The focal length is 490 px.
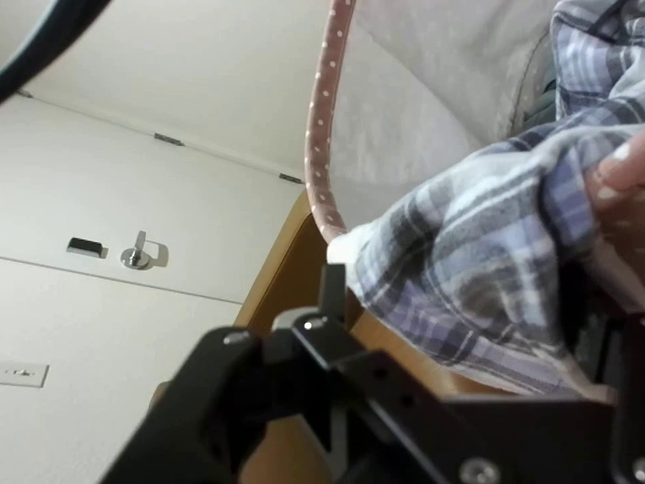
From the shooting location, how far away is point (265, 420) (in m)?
0.118

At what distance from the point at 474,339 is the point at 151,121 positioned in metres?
2.432

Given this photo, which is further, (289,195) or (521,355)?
(289,195)

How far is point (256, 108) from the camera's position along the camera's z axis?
2.460 meters

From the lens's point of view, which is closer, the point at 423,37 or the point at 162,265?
the point at 423,37

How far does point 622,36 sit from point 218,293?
5.501 ft

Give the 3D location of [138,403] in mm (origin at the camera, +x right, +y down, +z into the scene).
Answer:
(-503, 444, 1397)

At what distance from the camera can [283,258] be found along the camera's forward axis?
112.0 centimetres

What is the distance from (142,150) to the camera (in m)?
2.271

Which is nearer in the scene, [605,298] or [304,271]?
[605,298]

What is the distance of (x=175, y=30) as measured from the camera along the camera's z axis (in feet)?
7.201

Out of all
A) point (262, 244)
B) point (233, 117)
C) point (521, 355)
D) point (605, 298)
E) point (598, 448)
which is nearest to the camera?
point (598, 448)

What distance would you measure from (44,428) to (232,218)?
44.49 inches

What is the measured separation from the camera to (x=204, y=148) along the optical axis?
2517mm

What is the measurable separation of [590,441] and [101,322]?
1.634 meters

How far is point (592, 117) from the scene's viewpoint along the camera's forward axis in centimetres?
22.3

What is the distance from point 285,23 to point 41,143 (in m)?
1.132

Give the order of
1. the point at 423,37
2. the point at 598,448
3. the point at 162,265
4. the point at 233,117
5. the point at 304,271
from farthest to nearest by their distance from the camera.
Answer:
1. the point at 233,117
2. the point at 162,265
3. the point at 304,271
4. the point at 423,37
5. the point at 598,448

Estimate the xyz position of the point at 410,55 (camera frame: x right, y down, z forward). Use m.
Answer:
(0.076, -0.160, 0.418)

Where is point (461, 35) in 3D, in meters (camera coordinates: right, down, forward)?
(0.125, -0.186, 0.435)

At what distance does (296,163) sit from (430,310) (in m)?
2.528

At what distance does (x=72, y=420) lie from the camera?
4.256ft

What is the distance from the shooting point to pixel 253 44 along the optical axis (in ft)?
7.492
